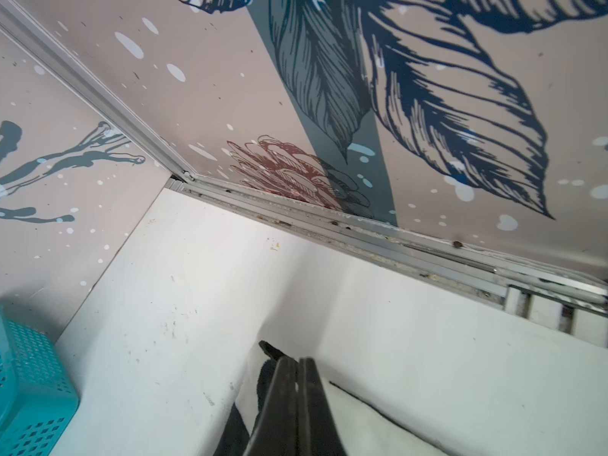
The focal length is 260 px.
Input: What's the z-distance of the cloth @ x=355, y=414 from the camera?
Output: 0.249 m
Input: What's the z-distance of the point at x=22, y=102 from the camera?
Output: 0.404 m
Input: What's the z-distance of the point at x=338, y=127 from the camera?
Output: 0.258 m
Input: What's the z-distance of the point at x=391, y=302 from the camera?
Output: 0.286 m
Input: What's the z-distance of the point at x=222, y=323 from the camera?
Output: 0.345 m
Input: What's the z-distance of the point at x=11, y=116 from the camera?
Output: 0.399 m
